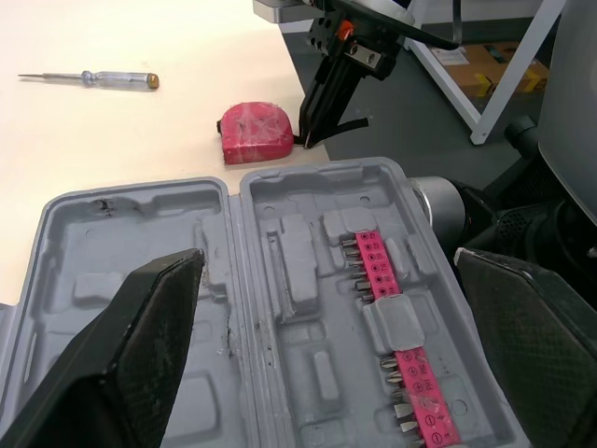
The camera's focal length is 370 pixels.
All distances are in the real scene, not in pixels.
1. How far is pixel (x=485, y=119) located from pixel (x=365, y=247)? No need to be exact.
51 in
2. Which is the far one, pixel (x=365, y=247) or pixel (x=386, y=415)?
pixel (x=365, y=247)
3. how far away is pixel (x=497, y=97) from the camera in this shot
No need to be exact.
48 in
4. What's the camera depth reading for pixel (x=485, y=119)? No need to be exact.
51 in
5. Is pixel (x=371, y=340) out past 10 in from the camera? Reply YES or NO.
NO
